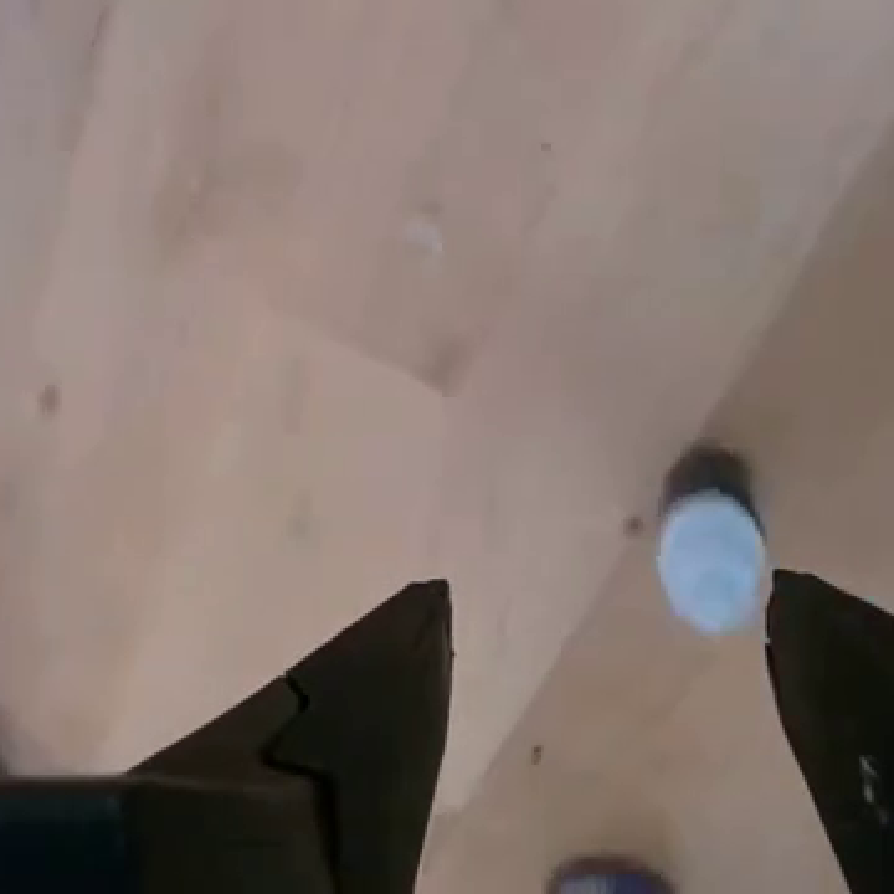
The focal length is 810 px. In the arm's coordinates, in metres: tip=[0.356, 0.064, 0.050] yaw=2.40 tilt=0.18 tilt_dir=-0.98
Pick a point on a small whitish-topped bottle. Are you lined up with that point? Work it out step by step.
Small whitish-topped bottle: at (711, 552)
Where the gripper would land: (630, 454)
Error right in the picture ≈ 0.017 m
Error up in the picture ≈ -0.008 m
Picture right, in the arm's axes = (cos(yaw), sin(yaw)) = (cos(2.40), sin(2.40)) = (-0.737, 0.675)
Picture up, in the arm's axes = (-sin(yaw), cos(yaw)) = (-0.675, -0.737)
Move = error right × picture right + error up × picture up = 0.017 × (-0.737, 0.675) + (-0.008) × (-0.675, -0.737) = (-0.007, 0.017) m
Goal = tip + move = (0.356, 0.064) + (-0.007, 0.017) = (0.349, 0.081) m
Distance to move = √((-0.007)² + 0.017²) = 0.018 m
Lined up (within 0.02 m)? 0.018 < 0.02, so yes
